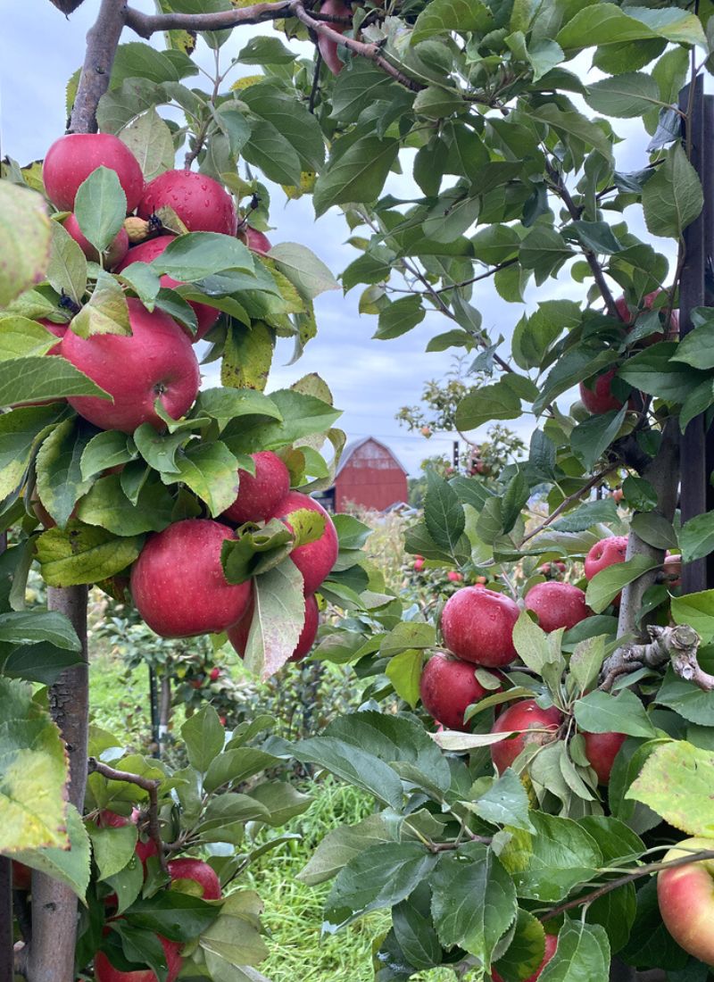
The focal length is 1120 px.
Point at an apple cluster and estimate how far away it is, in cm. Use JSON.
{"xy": [176, 393], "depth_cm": 77.8}
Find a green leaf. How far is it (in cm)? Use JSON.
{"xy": [472, 901], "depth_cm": 74.4}
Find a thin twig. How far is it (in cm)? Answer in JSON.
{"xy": [145, 786], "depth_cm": 91.5}
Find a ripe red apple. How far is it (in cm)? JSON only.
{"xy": [136, 371], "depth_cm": 74.9}
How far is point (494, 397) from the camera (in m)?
1.151
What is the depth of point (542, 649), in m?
0.923
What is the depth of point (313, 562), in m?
0.837
